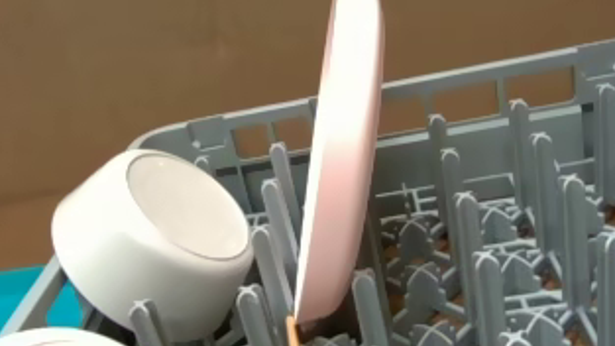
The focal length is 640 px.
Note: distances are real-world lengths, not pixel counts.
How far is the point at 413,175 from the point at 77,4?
0.361 meters

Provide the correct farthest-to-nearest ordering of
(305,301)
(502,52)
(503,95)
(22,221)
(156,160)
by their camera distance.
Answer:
1. (22,221)
2. (502,52)
3. (503,95)
4. (156,160)
5. (305,301)

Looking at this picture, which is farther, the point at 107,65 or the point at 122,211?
the point at 107,65

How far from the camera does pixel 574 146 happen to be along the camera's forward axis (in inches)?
18.51

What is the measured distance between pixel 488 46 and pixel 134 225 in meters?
0.391

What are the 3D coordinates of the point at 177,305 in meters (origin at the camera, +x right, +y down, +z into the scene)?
(-0.068, 0.069, 0.329)

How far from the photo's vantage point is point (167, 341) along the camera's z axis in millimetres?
308

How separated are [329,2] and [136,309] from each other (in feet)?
1.233

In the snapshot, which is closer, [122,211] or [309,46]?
[122,211]

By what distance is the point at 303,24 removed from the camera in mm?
592

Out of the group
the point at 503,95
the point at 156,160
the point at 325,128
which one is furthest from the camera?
the point at 503,95

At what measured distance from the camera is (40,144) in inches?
26.60

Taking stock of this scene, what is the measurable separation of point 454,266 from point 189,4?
35.2cm

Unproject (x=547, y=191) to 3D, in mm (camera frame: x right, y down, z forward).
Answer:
(137, 11, 373)

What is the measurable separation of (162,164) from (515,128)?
0.243m

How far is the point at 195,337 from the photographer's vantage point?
13.80 inches

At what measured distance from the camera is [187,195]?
1.205 ft

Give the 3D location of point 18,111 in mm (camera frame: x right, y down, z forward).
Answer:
(-306, -66, 660)

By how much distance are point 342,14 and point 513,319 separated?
0.191m

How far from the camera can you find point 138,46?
0.616 metres

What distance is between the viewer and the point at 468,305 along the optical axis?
1.166ft

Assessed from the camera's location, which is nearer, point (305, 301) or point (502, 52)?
point (305, 301)

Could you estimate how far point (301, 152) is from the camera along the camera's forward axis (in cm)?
49.0
